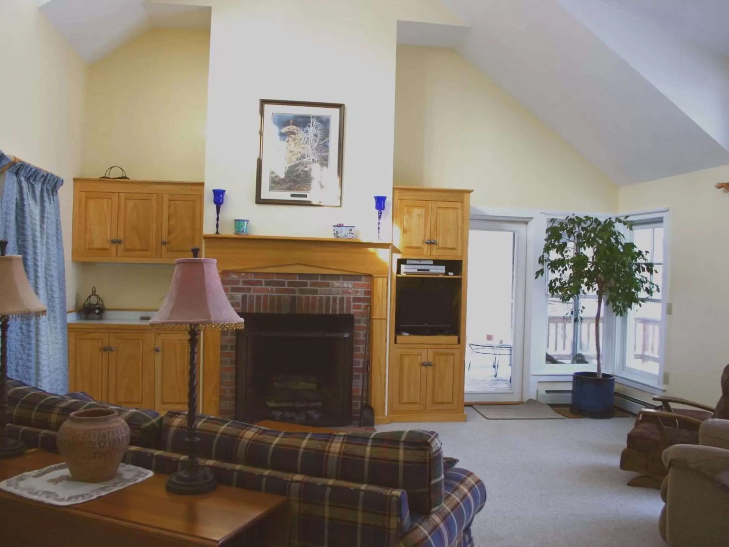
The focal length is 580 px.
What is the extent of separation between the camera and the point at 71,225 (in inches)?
206

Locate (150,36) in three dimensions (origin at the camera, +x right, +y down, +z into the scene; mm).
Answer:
(-2098, -2324, 5636)

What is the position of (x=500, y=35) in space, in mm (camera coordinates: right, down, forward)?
(1268, -2217, 5376)

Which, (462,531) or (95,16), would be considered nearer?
(462,531)

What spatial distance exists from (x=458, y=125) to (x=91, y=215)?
12.2 feet

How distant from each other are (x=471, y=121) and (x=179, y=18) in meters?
3.06

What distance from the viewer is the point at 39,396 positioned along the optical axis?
7.82 ft

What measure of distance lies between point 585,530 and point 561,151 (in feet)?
13.8

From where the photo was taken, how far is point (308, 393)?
5162 millimetres

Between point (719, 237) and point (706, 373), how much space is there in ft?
3.81

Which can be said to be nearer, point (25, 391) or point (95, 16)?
point (25, 391)

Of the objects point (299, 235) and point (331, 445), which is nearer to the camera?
point (331, 445)

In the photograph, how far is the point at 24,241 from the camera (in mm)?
3905

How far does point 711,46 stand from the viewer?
4.68 m

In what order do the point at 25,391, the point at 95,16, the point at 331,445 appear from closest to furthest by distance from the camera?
the point at 331,445
the point at 25,391
the point at 95,16

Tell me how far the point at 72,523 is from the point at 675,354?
17.0 ft

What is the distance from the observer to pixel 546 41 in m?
5.05

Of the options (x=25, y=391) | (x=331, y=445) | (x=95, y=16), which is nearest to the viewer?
(x=331, y=445)

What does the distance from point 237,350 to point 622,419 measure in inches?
149

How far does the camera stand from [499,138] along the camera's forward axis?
6146mm

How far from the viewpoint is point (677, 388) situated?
17.3 ft

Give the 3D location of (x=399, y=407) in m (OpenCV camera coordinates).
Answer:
(0.33, 1.24, 5.33)

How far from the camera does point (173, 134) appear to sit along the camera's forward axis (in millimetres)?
5625
